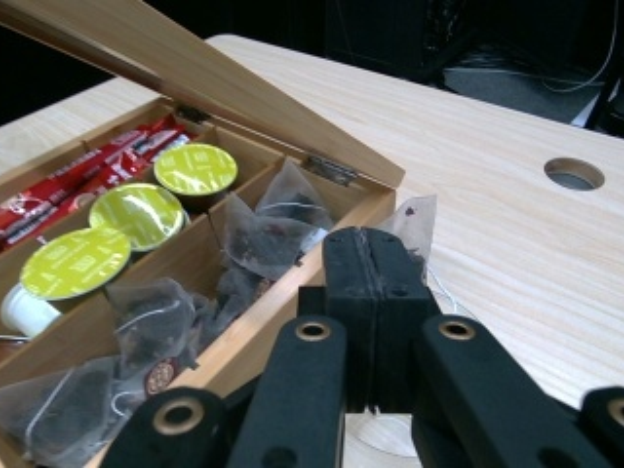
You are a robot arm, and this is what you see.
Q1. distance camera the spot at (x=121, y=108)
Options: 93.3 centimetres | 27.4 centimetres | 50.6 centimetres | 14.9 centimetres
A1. 50.6 centimetres

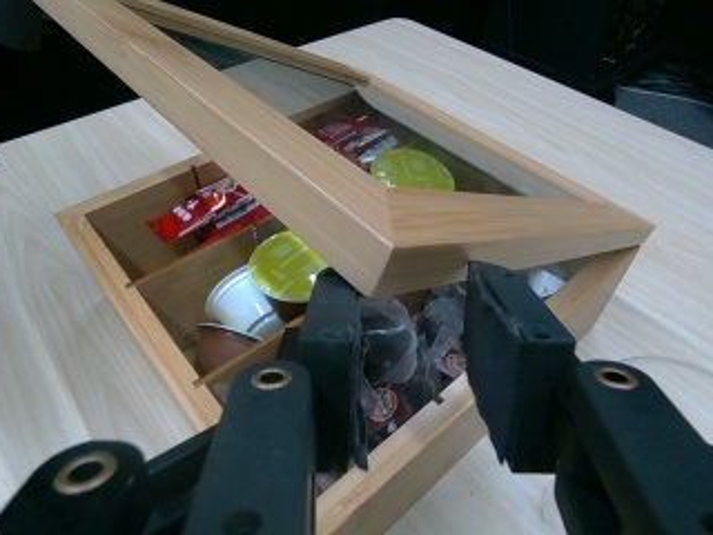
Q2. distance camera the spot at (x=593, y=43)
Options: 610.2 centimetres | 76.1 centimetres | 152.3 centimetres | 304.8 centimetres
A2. 152.3 centimetres

